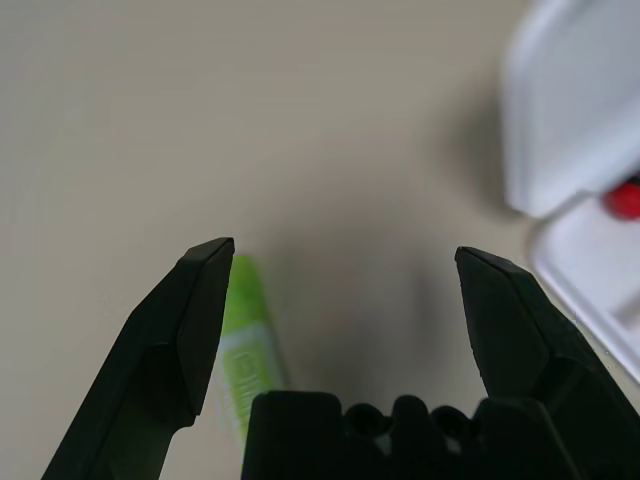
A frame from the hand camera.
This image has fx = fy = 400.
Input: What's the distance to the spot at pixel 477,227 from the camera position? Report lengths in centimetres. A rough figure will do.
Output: 17 cm
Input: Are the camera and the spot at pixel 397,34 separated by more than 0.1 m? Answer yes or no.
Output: yes
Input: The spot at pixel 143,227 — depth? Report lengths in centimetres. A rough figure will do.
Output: 21 cm
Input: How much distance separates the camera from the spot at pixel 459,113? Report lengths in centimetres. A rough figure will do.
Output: 19 cm
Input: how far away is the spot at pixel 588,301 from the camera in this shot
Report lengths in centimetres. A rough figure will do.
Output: 16 cm
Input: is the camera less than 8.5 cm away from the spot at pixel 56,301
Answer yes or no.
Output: no
